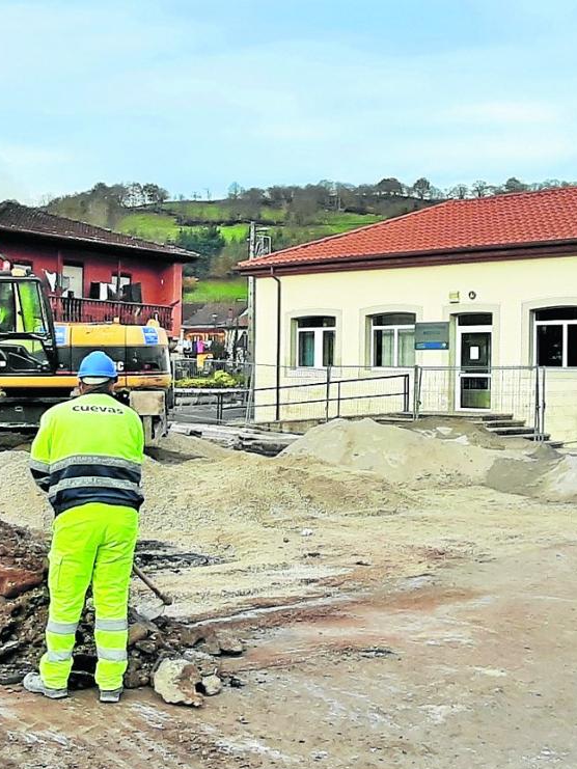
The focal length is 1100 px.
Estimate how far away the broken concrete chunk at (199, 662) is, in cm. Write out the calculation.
Edges: (181, 654), (218, 671)
Real span ≈ 24.4 cm
Span in pixels = √((218 - 181)² + (671 - 654)²) = 41 px
Distance = focal length · real span / span in pixels = 1100 · 24.4 / 41 = 654.6 cm
